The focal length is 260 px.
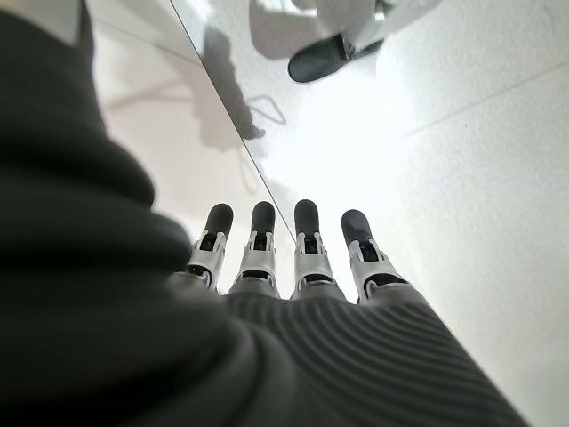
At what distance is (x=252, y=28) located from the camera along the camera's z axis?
0.524 meters

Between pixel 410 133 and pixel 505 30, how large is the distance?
0.747 ft

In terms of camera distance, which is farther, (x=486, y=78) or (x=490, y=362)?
(x=490, y=362)

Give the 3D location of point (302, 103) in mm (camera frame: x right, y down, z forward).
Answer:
(88, -237, 560)

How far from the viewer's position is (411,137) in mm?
551

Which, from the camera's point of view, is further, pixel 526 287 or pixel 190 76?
pixel 526 287

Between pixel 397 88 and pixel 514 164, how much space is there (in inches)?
11.34

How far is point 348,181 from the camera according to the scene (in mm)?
603

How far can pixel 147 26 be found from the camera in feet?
1.086

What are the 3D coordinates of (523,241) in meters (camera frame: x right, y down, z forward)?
(0.586, 0.058, 0.582)

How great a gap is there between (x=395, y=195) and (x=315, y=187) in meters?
0.179

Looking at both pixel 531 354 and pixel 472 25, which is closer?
pixel 472 25

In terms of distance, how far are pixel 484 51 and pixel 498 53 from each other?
2.6 cm

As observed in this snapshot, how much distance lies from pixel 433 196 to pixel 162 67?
1.911 ft

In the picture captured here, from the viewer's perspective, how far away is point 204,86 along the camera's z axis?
456 mm

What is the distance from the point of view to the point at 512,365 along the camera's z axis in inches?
26.93

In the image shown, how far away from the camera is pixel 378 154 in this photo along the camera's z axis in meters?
0.573

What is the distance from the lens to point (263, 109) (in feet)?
1.889

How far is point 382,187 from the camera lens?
595 millimetres

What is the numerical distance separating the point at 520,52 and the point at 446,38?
13.6 centimetres

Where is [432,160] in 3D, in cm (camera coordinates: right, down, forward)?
(36.3, -11.7, 56.0)
